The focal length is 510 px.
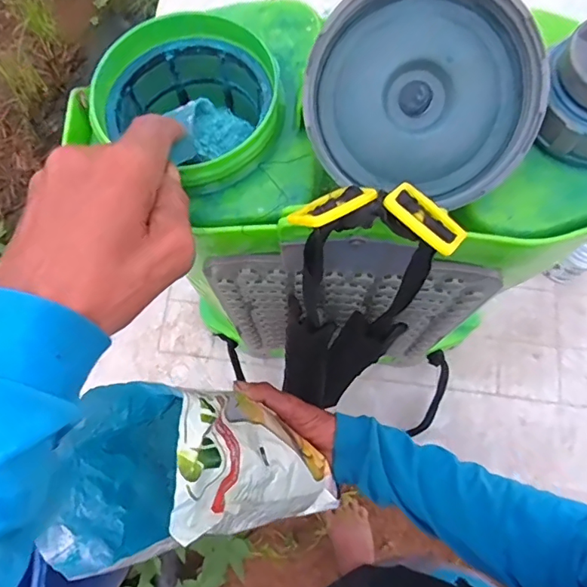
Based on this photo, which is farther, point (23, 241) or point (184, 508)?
point (184, 508)

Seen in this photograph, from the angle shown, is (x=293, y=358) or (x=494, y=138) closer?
(x=494, y=138)

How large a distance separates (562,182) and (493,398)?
459mm

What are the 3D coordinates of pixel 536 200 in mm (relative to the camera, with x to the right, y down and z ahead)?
(143, -55, 312)

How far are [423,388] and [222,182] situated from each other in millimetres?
491

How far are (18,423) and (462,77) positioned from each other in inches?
11.29

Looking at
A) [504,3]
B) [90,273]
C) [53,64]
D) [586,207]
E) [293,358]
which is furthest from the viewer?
[53,64]

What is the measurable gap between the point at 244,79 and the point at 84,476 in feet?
1.020

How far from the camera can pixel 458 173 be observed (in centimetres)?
31.4

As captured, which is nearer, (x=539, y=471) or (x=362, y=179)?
(x=362, y=179)

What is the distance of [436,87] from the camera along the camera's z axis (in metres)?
0.300

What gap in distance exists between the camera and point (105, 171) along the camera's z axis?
228 mm

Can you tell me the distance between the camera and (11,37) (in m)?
1.618

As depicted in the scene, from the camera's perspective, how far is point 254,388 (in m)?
0.490

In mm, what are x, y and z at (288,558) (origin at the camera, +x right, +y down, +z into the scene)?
(-15, 636, 1223)

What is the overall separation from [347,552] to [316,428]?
866 mm

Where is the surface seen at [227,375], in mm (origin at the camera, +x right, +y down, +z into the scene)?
(-95, 116, 718)

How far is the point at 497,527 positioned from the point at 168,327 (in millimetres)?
499

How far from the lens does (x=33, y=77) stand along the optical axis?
164.5 centimetres

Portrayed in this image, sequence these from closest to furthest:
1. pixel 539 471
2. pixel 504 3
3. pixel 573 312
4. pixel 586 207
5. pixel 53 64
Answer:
pixel 504 3 → pixel 586 207 → pixel 539 471 → pixel 573 312 → pixel 53 64

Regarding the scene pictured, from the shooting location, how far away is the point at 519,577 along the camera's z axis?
1.375ft

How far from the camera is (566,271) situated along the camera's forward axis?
0.726 metres

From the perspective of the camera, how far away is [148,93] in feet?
1.196
